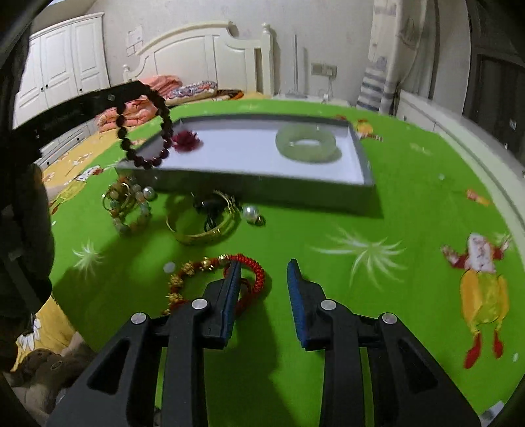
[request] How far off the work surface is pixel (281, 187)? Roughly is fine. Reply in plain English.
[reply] It's 20 mm up.
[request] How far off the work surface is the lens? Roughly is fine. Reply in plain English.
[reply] The camera is at 121 mm.
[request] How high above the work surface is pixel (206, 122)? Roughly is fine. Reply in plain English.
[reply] Its height is 20 mm.
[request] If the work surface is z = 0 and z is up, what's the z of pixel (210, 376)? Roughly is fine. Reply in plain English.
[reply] It's 0 mm up.
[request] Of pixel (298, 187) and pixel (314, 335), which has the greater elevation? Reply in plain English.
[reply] Pixel (314, 335) is higher.
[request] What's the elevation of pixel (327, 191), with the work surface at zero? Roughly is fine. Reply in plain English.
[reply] Its height is 21 mm.
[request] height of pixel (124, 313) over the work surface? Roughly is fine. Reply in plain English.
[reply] It's 0 mm up.
